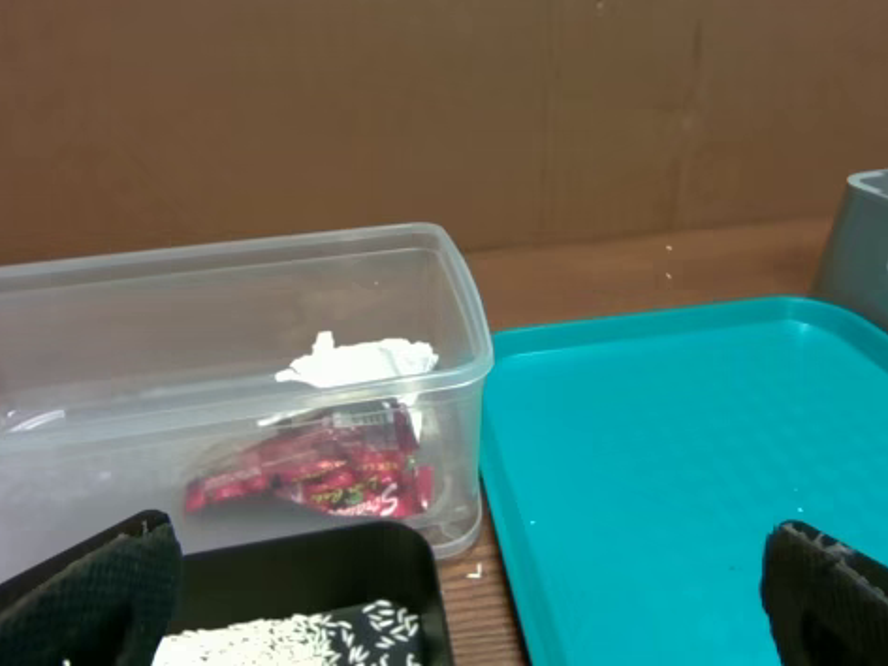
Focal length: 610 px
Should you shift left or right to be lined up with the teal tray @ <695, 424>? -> Right.
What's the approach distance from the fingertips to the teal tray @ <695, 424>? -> Approx. 24.2 centimetres.
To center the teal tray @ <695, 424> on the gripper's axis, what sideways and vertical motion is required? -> Right by 13.6 centimetres, then down by 14.6 centimetres.
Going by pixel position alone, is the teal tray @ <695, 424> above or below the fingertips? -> Above.
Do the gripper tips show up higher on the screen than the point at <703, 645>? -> Yes.
